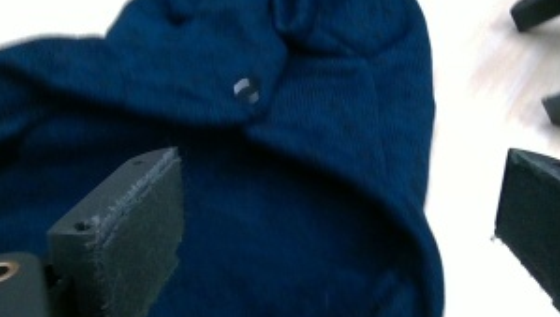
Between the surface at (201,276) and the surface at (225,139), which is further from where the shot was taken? surface at (225,139)
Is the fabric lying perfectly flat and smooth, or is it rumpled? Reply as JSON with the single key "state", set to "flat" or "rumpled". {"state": "rumpled"}
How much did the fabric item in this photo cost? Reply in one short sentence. The photo can't show what it cost.
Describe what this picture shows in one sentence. A dark blue piece of ribbed cloth lies in folds on a pale surface, with dark gripper parts showing at the edges of the view.
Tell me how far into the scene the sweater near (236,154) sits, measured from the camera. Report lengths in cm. 19.6
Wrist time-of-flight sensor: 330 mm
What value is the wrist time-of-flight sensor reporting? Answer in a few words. 330 mm
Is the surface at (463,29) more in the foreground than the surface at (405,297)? no
